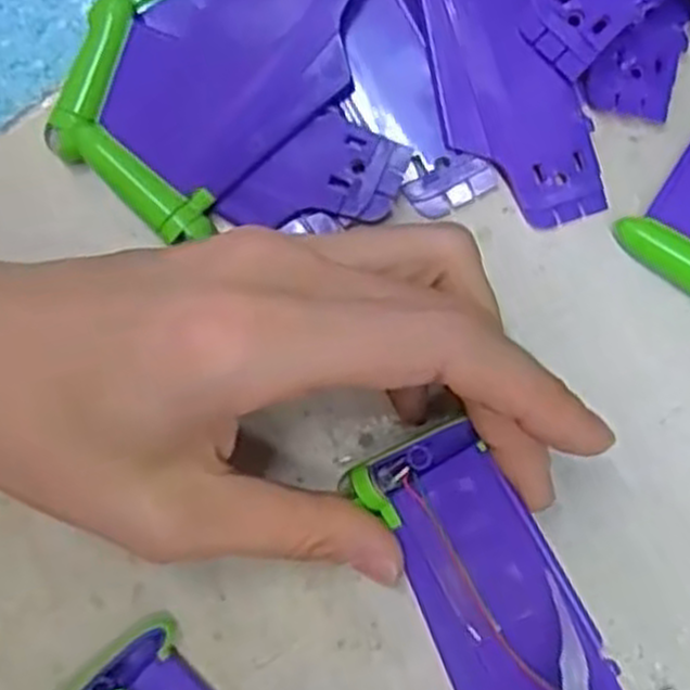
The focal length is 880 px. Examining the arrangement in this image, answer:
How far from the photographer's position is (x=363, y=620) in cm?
22.3

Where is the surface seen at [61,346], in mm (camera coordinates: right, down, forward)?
(-57, 0, 183)

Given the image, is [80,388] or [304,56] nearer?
[80,388]

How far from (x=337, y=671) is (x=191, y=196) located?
0.125 meters

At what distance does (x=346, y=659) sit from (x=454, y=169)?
0.129 meters

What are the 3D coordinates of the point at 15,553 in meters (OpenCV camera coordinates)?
(-0.084, 0.053, 0.235)

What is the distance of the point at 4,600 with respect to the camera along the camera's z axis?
0.233 metres

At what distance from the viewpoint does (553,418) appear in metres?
0.179

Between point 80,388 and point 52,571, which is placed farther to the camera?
point 52,571

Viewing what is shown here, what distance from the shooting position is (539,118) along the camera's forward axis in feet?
0.733

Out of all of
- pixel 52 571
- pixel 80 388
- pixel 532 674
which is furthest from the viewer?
pixel 52 571

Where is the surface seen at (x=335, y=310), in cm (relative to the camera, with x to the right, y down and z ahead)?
(-0.2, -0.7, 17.2)

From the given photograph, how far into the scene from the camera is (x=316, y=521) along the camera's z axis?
0.669 feet

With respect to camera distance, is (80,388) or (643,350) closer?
(80,388)

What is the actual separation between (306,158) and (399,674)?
0.435ft

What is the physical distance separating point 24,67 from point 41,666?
6.24 inches

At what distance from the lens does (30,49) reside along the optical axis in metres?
0.249

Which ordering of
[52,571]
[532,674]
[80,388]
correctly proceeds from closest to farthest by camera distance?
[80,388], [532,674], [52,571]

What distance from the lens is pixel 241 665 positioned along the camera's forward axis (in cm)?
22.5

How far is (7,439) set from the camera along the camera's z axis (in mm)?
190

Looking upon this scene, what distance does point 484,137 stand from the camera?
0.225 meters

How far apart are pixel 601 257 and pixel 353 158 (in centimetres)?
7.1

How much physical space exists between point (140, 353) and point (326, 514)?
60 millimetres
